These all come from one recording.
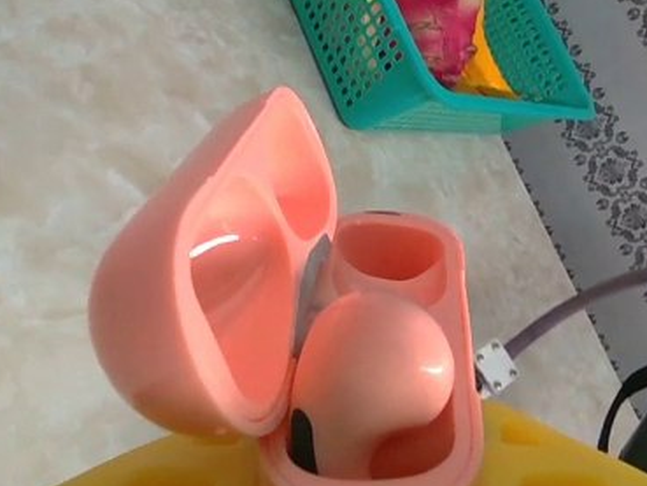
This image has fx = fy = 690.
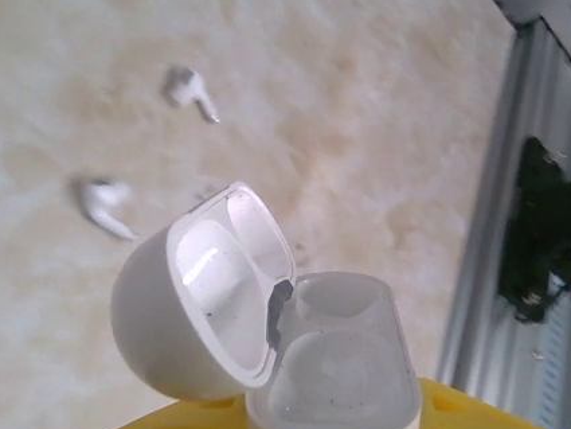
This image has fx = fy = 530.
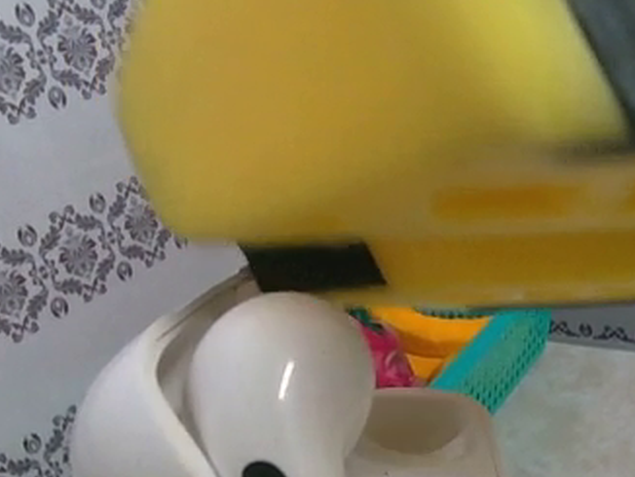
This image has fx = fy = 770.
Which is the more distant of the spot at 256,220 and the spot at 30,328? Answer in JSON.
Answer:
{"value": "spot at 30,328"}
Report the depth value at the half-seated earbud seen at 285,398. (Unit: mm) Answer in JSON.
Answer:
{"value_mm": 57}
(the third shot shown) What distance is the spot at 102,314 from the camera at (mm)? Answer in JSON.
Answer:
{"value_mm": 589}
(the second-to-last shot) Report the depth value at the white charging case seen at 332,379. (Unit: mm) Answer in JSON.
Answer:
{"value_mm": 66}
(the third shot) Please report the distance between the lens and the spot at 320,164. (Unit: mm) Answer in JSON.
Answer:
{"value_mm": 48}
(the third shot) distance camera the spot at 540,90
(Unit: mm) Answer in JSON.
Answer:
{"value_mm": 36}
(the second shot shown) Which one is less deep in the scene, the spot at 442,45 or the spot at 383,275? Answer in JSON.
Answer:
{"value": "spot at 383,275"}
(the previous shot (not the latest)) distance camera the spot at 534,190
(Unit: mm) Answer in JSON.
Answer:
{"value_mm": 509}
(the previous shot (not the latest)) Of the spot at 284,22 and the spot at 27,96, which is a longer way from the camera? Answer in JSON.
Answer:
{"value": "spot at 284,22"}
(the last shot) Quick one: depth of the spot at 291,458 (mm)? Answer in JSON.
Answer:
{"value_mm": 56}
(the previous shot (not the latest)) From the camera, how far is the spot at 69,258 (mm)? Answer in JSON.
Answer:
{"value_mm": 255}
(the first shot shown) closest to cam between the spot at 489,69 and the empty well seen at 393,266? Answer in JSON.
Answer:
{"value": "empty well seen at 393,266"}
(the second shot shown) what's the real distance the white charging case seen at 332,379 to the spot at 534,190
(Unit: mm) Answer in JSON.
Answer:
{"value_mm": 507}
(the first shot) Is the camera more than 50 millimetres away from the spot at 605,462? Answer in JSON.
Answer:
{"value": true}
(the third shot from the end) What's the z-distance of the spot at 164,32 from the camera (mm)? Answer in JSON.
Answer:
{"value_mm": 467}
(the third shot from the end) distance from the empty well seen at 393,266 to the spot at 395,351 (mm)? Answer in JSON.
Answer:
{"value_mm": 41}
